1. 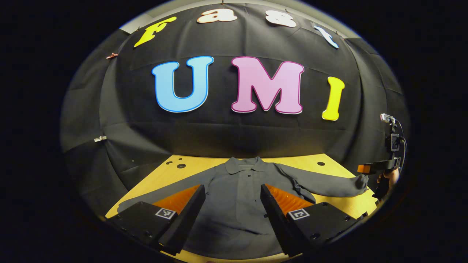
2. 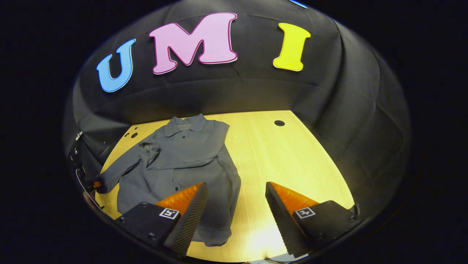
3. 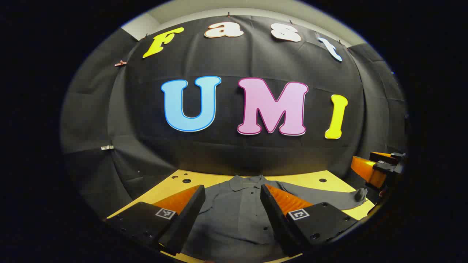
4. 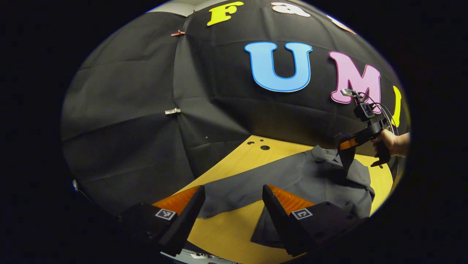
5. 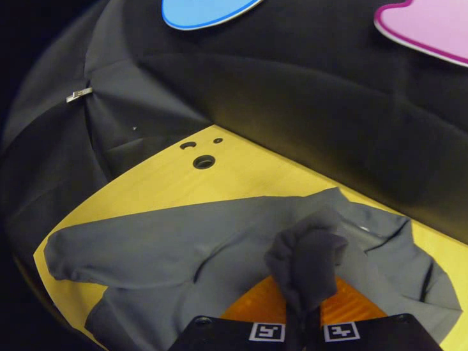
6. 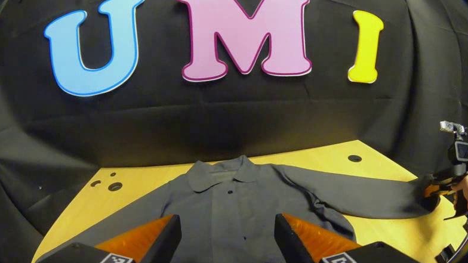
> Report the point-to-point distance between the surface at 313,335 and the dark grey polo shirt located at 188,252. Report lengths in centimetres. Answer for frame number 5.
28.6
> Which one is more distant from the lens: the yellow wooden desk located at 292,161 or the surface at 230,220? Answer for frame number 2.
yellow wooden desk located at 292,161
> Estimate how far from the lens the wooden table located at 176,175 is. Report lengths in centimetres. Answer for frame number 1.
49.1
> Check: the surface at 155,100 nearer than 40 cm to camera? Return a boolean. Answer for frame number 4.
False
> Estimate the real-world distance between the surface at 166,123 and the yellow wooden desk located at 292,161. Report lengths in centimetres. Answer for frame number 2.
68.2
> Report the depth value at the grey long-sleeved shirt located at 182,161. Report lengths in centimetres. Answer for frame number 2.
38.3
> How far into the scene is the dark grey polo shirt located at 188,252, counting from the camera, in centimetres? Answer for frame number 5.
31.4
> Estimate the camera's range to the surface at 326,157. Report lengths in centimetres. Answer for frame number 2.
36.3
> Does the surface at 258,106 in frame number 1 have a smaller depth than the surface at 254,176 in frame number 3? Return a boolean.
True
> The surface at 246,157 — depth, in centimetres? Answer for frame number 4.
52.6
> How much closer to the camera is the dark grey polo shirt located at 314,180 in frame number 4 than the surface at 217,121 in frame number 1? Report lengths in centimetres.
22.9
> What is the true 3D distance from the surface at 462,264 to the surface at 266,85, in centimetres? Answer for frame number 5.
54.5
